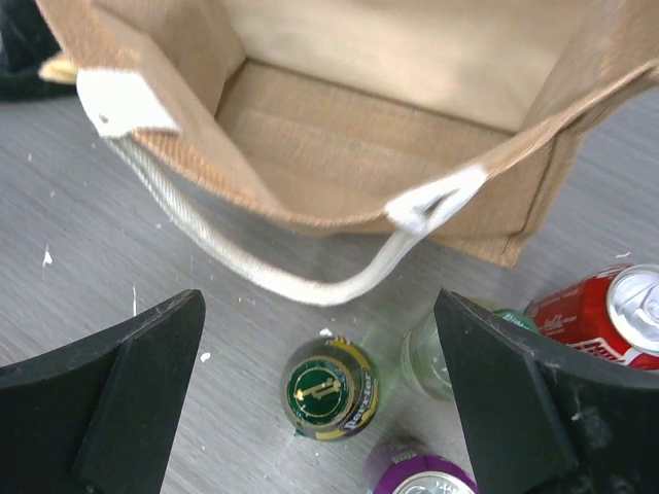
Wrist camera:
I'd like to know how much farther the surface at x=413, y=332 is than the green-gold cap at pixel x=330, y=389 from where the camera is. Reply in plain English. I'd say 0.046 meters.
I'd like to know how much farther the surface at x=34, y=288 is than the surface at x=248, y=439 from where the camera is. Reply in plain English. I'd say 0.054 meters.
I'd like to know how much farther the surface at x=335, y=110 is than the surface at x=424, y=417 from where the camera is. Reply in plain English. I'd say 0.090 meters.
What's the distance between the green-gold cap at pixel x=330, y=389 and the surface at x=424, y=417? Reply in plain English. I'd say 0.135 meters.
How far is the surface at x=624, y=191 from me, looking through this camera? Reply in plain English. Close to 0.369 meters.
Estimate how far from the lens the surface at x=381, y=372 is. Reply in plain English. Looks like 0.336 meters.
